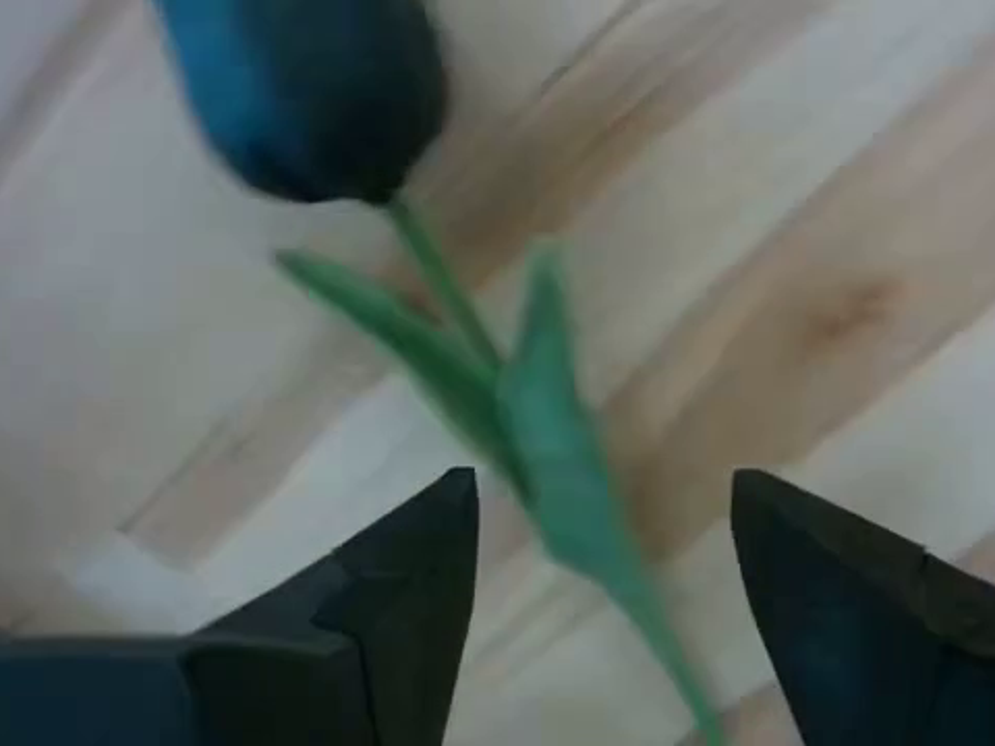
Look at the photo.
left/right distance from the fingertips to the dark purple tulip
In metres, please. 0.039 metres to the left.
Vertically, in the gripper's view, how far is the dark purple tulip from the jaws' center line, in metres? 0.063 metres up.
